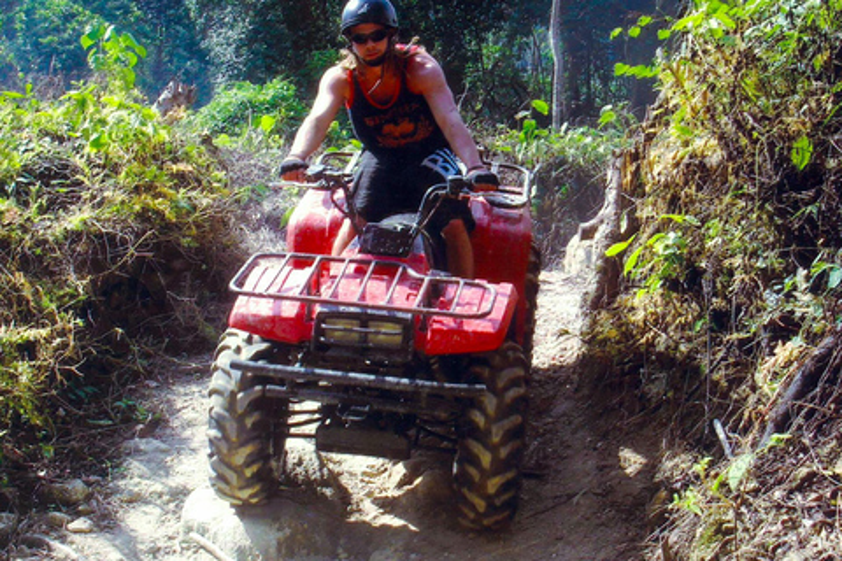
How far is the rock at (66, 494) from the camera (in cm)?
438.3
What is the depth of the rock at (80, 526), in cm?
417.6
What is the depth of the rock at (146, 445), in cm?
498.4
